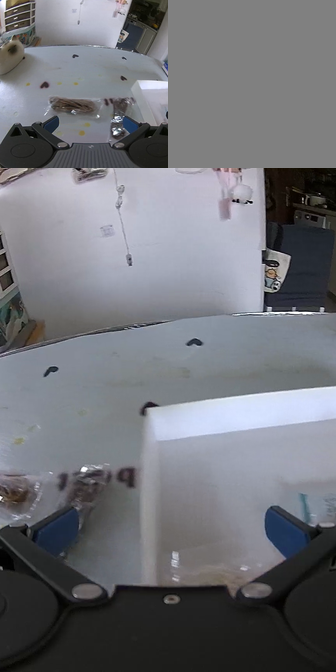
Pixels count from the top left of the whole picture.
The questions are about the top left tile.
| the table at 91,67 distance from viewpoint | 38cm |
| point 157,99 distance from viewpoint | 31cm |
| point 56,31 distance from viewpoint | 110cm |
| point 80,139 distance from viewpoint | 20cm |
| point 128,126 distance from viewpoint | 11cm |
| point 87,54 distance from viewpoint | 44cm |
